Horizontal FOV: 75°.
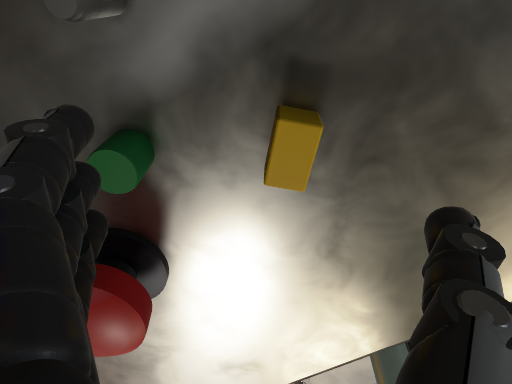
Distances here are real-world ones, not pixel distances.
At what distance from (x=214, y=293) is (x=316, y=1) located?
0.268 m

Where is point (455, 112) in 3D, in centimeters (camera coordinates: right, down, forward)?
(13.7, -5.5, 22.7)

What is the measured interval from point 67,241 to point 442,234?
0.119 metres

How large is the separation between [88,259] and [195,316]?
0.256m

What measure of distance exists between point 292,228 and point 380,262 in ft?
0.293

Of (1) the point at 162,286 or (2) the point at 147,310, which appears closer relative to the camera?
(2) the point at 147,310

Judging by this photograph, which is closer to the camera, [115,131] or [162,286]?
[115,131]

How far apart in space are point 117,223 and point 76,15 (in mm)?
180

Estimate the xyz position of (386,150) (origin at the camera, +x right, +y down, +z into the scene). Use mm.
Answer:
(96, -31, 245)

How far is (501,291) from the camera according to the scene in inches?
3.75

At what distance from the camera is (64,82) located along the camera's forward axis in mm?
231

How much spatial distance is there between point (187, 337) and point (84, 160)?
22.8cm

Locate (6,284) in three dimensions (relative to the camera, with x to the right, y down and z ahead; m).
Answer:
(-0.036, 0.013, 0.048)

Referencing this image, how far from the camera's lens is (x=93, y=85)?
23.1 cm

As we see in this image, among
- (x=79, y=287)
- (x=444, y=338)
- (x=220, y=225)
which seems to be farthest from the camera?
(x=220, y=225)

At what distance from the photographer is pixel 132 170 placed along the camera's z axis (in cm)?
22.3

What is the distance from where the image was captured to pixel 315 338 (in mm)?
364

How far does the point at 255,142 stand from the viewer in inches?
9.71

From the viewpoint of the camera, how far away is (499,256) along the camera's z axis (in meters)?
0.105

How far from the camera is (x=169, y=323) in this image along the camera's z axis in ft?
1.192

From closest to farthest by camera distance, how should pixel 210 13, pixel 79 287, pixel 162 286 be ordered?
1. pixel 79 287
2. pixel 210 13
3. pixel 162 286

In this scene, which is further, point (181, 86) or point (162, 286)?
point (162, 286)

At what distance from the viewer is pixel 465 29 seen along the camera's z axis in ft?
0.660
